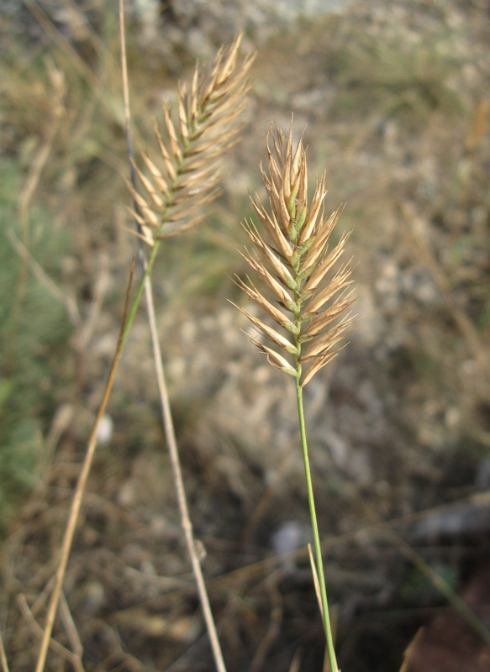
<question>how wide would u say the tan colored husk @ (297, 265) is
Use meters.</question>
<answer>About 0.018 m across.</answer>
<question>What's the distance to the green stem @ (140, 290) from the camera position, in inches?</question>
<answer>The camera is 4.2 in from the green stem @ (140, 290).</answer>
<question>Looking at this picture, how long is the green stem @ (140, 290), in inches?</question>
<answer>0.8 in, roughly.</answer>
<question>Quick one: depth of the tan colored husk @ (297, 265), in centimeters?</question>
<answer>9.6 cm, roughly.</answer>
